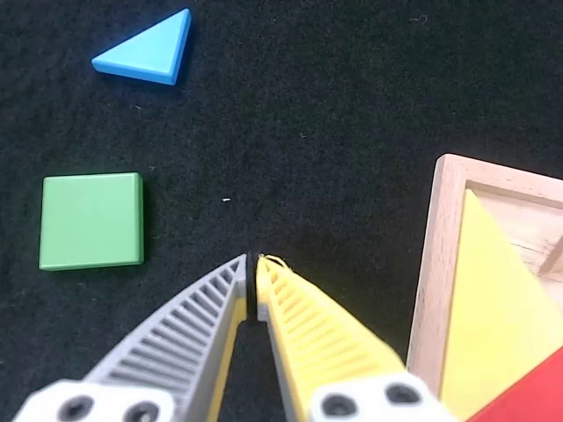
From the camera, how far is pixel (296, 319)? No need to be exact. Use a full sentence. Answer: As far as I can tell, pixel (296, 319) is 4 inches from the camera.
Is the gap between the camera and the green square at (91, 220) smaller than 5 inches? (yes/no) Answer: no
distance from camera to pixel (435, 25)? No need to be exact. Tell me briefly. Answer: Pixel (435, 25) sits 7 inches from the camera.
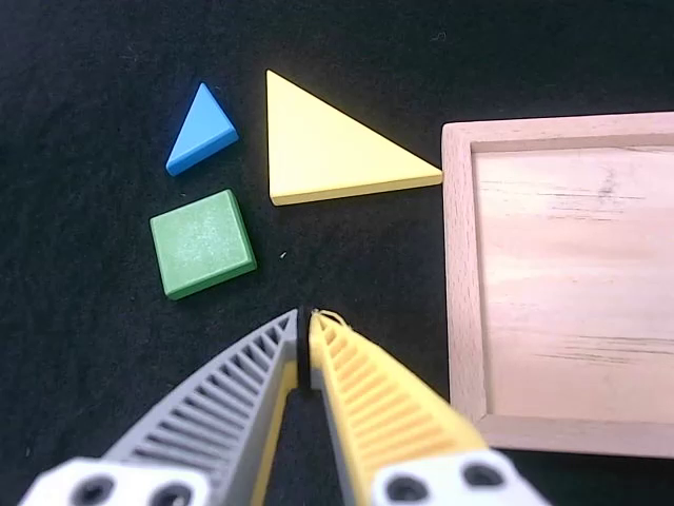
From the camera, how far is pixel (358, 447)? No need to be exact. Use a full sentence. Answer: As far as I can tell, pixel (358, 447) is 3 inches from the camera.
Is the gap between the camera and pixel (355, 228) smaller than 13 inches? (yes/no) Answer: yes
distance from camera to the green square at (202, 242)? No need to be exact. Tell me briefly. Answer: The green square at (202, 242) sits 7 inches from the camera.
